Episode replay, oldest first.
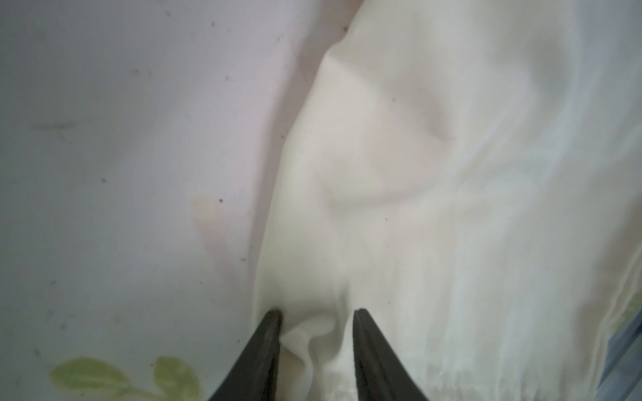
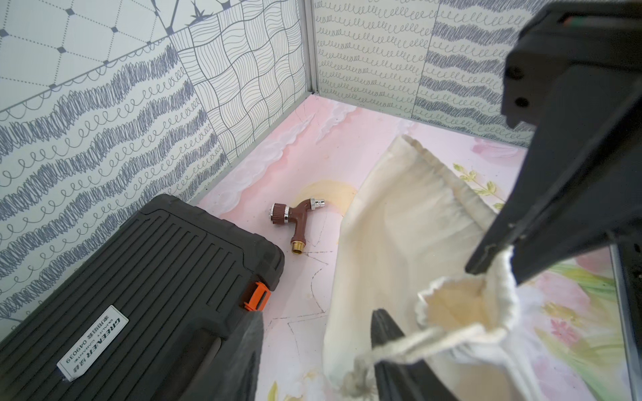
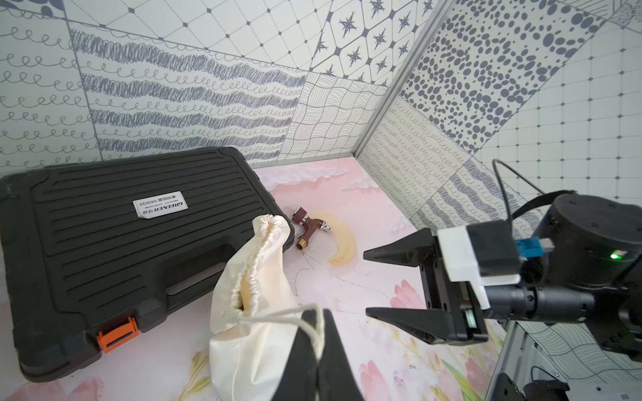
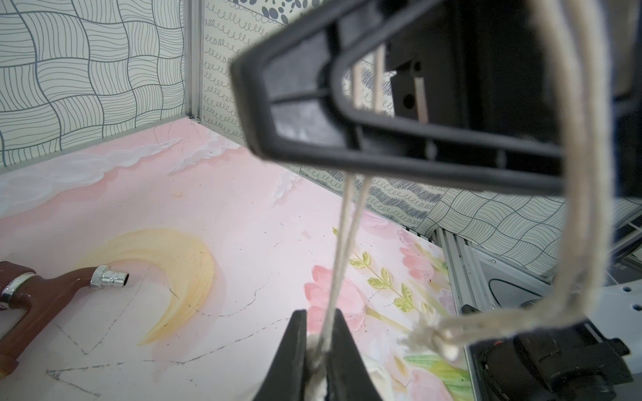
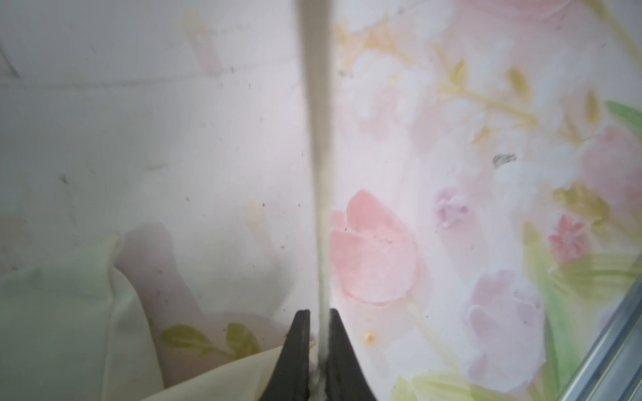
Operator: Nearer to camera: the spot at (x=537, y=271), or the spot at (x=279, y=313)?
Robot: spot at (x=279, y=313)
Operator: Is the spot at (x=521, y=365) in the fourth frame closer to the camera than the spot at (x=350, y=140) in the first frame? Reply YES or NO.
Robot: NO
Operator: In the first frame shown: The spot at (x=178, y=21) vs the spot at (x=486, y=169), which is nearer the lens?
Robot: spot at (x=178, y=21)
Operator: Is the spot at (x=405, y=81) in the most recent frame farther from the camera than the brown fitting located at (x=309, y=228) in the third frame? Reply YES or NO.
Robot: NO
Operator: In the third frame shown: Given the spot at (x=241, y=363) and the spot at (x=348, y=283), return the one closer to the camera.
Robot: spot at (x=241, y=363)
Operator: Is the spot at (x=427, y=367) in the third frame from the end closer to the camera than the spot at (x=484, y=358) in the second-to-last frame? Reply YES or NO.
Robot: NO
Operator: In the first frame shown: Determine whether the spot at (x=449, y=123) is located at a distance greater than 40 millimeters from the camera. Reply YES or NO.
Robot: YES
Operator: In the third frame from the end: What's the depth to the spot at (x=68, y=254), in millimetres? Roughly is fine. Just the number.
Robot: 288
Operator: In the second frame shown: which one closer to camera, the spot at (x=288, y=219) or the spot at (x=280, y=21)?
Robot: spot at (x=288, y=219)
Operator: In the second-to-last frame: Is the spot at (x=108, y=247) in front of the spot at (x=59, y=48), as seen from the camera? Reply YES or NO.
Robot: YES
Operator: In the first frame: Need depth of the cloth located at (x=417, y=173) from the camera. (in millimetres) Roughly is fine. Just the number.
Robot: 95
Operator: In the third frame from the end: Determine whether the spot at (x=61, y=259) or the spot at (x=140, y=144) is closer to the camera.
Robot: spot at (x=61, y=259)
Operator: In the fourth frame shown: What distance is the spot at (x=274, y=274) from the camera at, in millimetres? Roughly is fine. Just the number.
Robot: 339
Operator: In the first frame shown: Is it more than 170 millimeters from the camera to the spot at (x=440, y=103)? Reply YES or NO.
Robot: NO
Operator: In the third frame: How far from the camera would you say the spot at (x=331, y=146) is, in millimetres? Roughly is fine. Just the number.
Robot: 862
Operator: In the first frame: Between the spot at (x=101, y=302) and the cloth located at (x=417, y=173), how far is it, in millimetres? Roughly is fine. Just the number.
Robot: 133
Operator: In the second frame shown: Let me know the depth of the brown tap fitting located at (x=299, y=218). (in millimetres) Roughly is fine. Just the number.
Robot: 429
